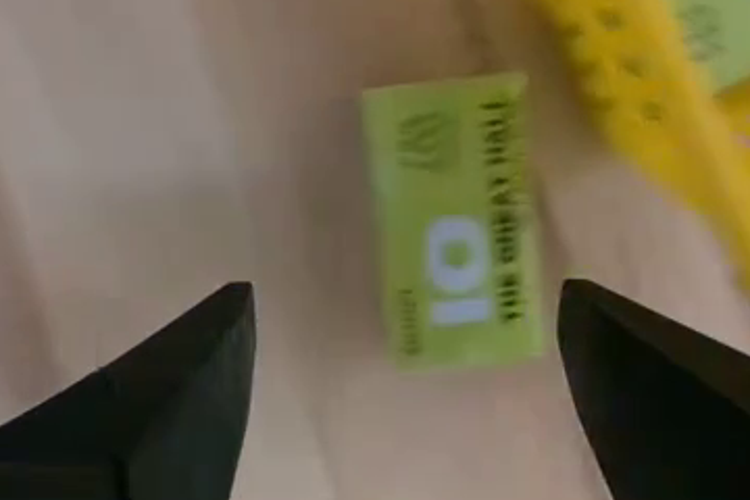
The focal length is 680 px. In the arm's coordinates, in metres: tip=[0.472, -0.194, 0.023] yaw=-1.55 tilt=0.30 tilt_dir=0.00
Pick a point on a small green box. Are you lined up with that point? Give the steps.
Small green box: at (457, 251)
Where the gripper would land: (416, 299)
Error right in the picture ≈ 0.007 m
Error up in the picture ≈ 0.009 m
Picture right, in the arm's axes = (cos(yaw), sin(yaw)) = (cos(-1.55), sin(-1.55)) = (0.021, -1.000)
Picture up, in the arm's axes = (-sin(yaw), cos(yaw)) = (1.000, 0.021)
Move = error right × picture right + error up × picture up = 0.007 × (0.021, -1.000) + 0.009 × (1.000, 0.021) = (0.009, -0.007) m
Goal = tip + move = (0.472, -0.194) + (0.009, -0.007) = (0.481, -0.201) m
Distance to move = √(0.009² + (-0.007)²) = 0.011 m
Lined up (within 0.02 m)? 0.011 < 0.02, so yes
